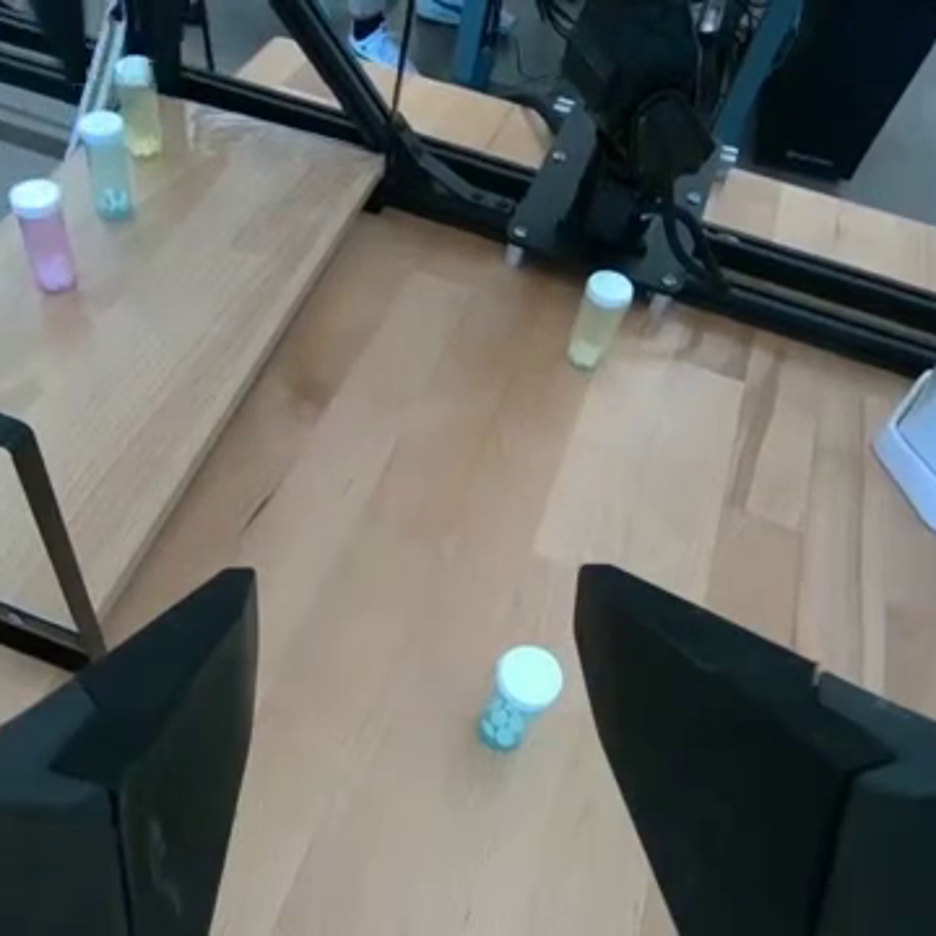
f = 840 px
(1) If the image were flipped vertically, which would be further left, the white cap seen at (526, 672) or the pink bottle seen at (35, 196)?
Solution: the pink bottle
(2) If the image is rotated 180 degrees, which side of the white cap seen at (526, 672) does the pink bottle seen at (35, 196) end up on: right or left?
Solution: right
